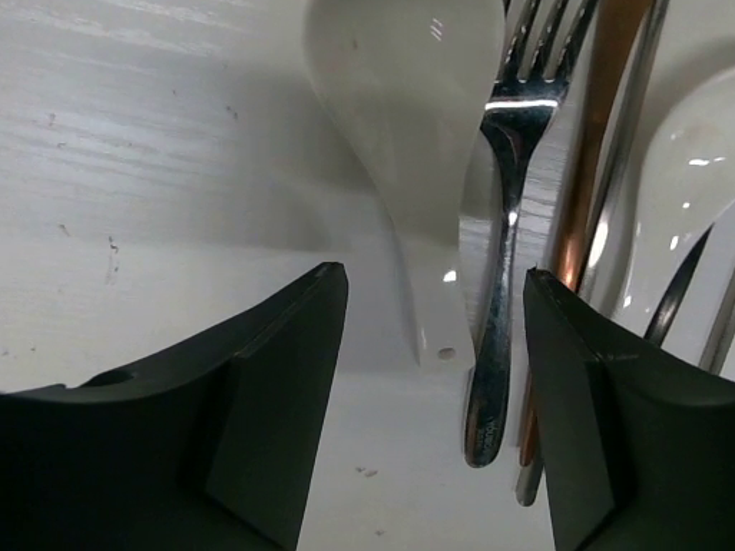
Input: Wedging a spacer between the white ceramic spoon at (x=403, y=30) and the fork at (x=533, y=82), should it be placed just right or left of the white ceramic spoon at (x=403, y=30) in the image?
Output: right
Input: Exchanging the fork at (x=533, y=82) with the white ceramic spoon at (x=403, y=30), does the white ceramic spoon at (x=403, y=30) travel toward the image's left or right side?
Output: right
